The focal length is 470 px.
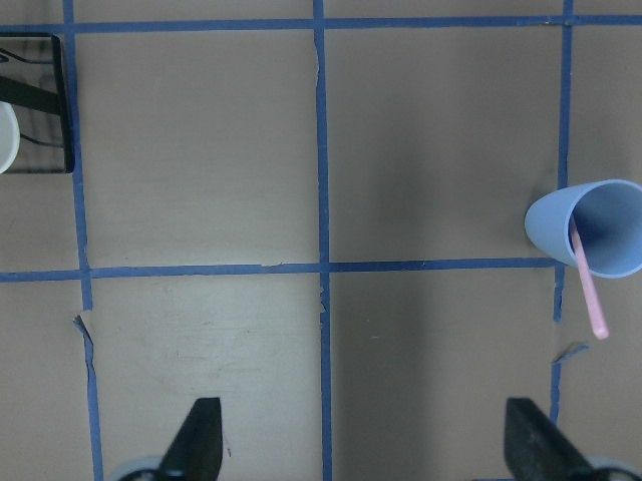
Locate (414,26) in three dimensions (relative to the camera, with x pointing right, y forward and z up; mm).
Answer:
(89, 453, 211)

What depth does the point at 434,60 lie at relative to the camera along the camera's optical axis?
0.457 metres

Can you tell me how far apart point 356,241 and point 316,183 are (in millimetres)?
71

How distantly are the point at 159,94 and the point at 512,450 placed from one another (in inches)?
17.18

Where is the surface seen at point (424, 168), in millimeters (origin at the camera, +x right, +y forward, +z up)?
(101, 467, 74)

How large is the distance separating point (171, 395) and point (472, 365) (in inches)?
12.51

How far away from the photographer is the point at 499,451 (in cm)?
49.8

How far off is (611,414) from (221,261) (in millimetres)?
445

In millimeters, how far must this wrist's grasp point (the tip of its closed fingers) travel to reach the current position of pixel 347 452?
375

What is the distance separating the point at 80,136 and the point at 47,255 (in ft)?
0.407

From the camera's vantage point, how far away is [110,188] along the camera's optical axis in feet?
1.524

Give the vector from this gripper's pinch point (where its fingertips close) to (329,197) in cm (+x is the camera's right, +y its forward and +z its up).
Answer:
(-0.7, 30.8, 10.2)

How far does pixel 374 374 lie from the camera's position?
0.488 meters

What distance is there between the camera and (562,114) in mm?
463

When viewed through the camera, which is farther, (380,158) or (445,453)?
(445,453)

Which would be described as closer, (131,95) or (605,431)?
(131,95)

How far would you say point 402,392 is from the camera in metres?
0.490

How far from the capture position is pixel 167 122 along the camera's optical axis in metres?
0.459

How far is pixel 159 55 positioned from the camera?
17.82 inches

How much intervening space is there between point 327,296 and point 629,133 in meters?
0.346

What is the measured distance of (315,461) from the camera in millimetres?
496

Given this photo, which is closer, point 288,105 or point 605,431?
point 288,105

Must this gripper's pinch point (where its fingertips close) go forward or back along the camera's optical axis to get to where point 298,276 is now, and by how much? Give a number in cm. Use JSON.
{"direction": "forward", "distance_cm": 31.6}

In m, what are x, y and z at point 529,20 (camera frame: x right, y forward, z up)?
(0.201, 0.454, 0.217)

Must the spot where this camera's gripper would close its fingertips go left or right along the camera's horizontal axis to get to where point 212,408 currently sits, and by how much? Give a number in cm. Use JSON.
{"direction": "left", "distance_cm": 4.5}
